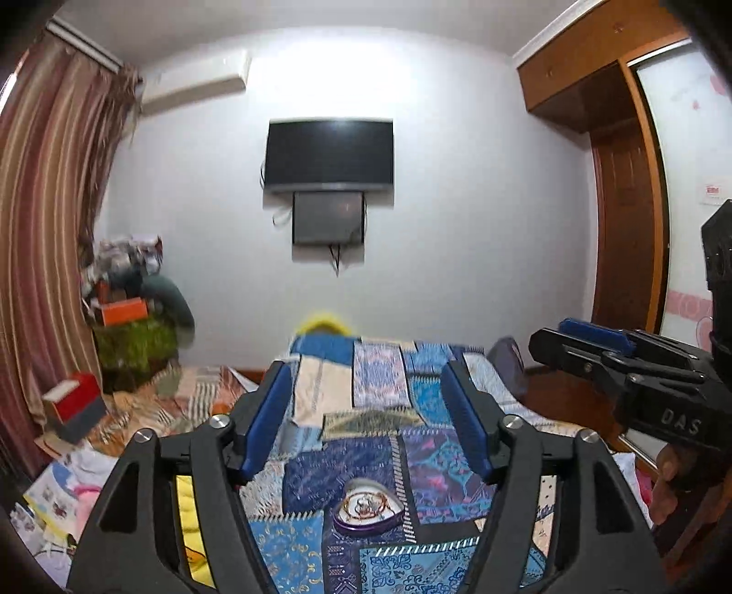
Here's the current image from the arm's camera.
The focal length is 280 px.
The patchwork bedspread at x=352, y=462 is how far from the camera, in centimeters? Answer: Depth: 44 cm.
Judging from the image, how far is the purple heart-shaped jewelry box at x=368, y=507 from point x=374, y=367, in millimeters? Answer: Approximately 591 mm.
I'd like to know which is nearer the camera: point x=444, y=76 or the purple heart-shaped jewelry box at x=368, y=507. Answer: The purple heart-shaped jewelry box at x=368, y=507 is closest.
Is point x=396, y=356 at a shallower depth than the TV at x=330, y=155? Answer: yes
